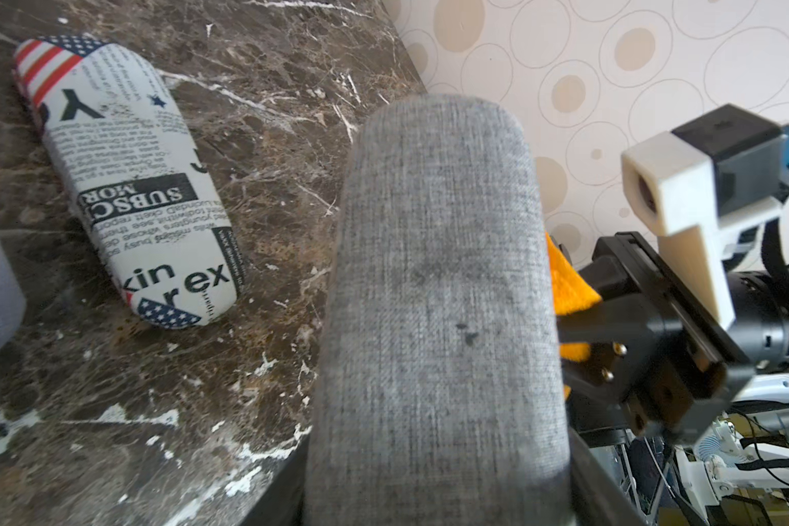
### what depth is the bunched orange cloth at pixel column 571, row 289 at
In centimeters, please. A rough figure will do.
approx. 17 cm

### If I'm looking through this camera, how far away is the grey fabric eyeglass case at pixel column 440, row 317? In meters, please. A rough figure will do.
approx. 0.08 m

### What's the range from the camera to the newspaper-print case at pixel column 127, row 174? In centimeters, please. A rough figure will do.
approx. 17 cm

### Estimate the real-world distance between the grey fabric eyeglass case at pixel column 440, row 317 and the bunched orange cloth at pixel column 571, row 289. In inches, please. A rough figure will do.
approx. 4 in

